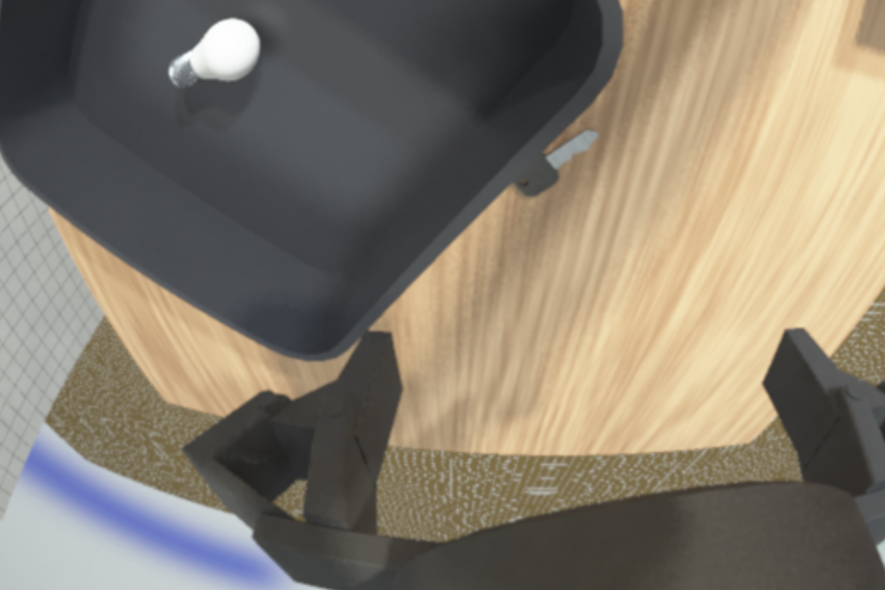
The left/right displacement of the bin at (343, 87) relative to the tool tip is 9.1 cm left.
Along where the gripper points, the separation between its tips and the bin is 9.5 cm.
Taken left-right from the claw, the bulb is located 12.8 cm left.
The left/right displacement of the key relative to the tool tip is 0.6 cm left.
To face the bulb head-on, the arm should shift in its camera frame up.
